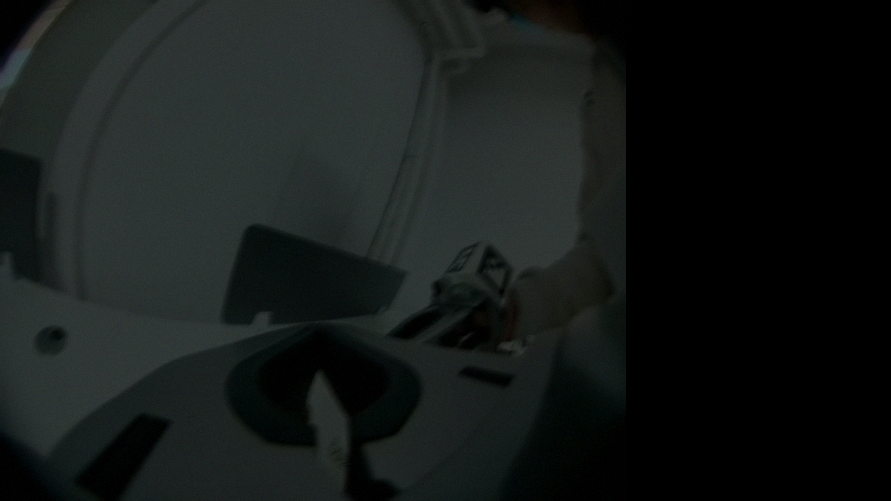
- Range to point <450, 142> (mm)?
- 734mm
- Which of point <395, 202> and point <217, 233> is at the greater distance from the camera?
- Point <395, 202>
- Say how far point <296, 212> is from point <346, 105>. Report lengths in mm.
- 413mm
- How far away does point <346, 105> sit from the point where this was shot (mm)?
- 418mm
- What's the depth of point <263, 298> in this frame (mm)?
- 346mm
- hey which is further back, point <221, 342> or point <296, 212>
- Point <296, 212>
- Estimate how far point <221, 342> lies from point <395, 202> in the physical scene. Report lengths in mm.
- 831mm
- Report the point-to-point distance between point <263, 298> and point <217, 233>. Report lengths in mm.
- 188mm
